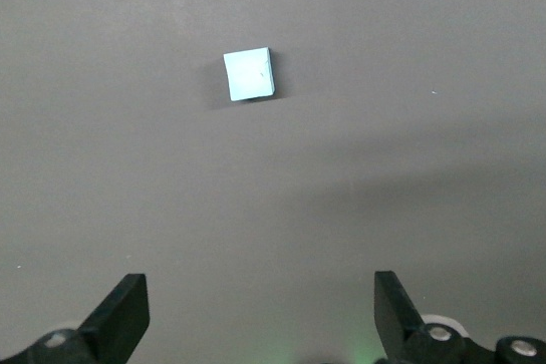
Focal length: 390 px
Question: How far sideways must you move the gripper to be aligned with the light blue block at (249, 71)?
Answer: Just about 4.0 cm to the left.

Question: How far ahead of the fingertips is the light blue block at (249, 71), measured along the gripper's pointing direction?
Answer: About 36.1 cm, forward only.

